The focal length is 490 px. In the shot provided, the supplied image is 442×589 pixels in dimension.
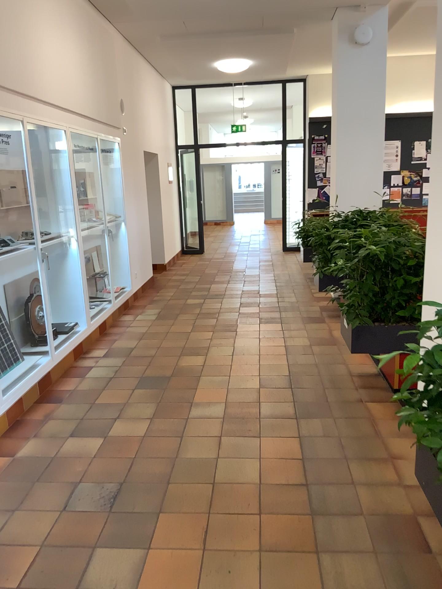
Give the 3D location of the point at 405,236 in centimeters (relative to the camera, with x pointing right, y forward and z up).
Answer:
(137, 363, 38)

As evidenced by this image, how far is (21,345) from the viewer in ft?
13.8

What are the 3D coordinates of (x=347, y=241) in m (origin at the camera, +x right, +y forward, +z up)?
(0.96, 3.70, 0.35)

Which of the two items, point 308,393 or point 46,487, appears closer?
point 46,487

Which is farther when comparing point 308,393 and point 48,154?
point 48,154

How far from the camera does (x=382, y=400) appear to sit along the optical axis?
11.7 feet

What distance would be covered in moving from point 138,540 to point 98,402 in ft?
5.11

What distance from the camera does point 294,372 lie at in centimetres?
409

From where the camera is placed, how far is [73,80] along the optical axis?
4.71m

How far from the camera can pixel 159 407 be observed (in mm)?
3594

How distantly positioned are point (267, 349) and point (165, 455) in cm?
191

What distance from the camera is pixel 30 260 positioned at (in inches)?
177

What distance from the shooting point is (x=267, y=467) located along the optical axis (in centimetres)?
281

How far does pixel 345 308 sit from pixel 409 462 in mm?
1325

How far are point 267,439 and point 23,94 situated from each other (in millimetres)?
3070

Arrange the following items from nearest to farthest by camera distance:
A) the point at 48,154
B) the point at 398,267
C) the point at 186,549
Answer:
the point at 186,549, the point at 398,267, the point at 48,154

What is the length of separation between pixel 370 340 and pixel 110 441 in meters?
1.98

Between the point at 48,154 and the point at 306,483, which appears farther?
the point at 48,154

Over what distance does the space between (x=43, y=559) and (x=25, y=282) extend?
2761mm

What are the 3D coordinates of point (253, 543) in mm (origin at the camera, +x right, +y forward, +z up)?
(151, 2227, -1157)

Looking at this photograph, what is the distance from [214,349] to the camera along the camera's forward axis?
474 centimetres

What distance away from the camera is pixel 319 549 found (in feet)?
7.11

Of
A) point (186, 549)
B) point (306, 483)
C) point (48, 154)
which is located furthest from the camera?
point (48, 154)
